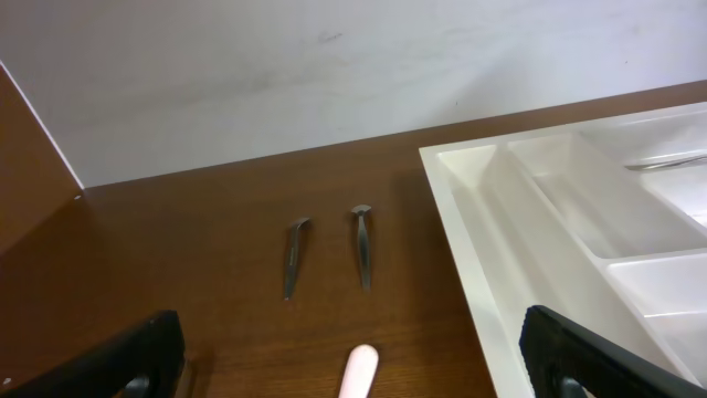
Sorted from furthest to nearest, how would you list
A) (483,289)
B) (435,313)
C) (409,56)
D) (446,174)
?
(409,56) → (446,174) → (435,313) → (483,289)

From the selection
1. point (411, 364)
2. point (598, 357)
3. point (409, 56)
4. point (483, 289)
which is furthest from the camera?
point (409, 56)

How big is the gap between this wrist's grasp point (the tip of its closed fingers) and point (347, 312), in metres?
0.222

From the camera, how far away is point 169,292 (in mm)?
372

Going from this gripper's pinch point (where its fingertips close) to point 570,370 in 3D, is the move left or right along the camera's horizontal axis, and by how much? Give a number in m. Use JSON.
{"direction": "right", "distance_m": 0.047}

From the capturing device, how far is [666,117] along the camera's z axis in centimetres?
38.9

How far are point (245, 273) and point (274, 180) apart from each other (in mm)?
201

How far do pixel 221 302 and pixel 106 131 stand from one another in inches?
17.89

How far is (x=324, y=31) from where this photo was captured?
53.3 cm

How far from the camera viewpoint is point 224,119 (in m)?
0.601

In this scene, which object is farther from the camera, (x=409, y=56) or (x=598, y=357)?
(x=409, y=56)

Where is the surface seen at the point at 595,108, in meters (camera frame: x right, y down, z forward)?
(0.371, -0.140, 0.547)

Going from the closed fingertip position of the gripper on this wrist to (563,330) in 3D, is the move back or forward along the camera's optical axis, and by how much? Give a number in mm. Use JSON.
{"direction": "back", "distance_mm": 18}

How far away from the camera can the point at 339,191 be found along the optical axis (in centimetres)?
48.0

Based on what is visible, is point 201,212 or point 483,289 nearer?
point 483,289

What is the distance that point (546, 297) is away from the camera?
0.284 m

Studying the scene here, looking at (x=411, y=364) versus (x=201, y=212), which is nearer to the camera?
(x=411, y=364)

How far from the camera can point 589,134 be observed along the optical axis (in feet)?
1.310

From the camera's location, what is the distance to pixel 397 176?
48.7 centimetres

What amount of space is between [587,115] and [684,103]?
128 mm

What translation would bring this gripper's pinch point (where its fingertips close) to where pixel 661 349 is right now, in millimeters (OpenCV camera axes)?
(157, 43, 85)

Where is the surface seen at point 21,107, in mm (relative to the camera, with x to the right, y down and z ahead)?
(-544, -150, 579)

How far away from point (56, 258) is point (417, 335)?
48.7 cm

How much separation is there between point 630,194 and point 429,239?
18.2cm

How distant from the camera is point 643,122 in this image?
0.391 m

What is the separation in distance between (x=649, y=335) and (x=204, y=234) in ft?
1.429

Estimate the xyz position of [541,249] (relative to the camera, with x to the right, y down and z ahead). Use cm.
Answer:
(16.3, 4.3, 31.1)
